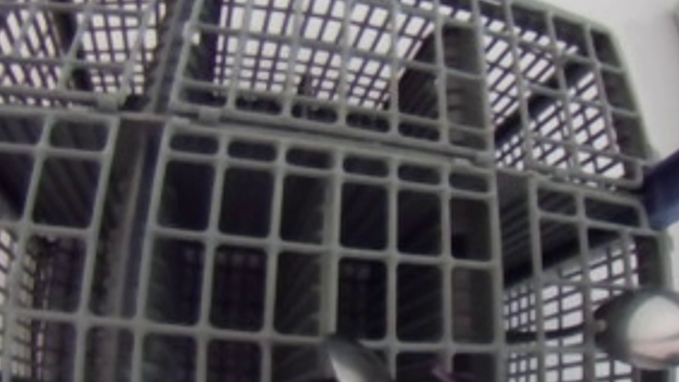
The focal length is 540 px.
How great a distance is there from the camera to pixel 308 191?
5.46 inches

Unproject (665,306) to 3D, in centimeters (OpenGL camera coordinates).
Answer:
(8.9, -3.0, -12.7)

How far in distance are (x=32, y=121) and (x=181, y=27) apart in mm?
48

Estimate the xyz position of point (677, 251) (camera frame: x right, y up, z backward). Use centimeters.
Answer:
(22.4, -3.6, -31.1)

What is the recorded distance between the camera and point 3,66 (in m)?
0.13

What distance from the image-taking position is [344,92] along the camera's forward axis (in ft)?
0.47

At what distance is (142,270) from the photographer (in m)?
0.11

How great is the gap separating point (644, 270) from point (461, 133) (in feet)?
0.24

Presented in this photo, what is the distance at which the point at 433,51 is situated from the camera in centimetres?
16.3

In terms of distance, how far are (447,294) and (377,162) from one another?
0.04 metres

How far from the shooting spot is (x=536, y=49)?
0.560ft

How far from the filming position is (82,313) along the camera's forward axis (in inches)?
4.19

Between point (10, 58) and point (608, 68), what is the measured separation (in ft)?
0.63

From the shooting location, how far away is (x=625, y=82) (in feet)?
0.57

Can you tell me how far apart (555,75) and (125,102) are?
0.435 feet

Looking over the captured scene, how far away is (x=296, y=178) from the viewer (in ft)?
0.46

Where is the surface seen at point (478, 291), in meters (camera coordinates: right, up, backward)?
(0.034, -0.025, -0.130)

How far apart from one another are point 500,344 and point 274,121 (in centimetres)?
7.7
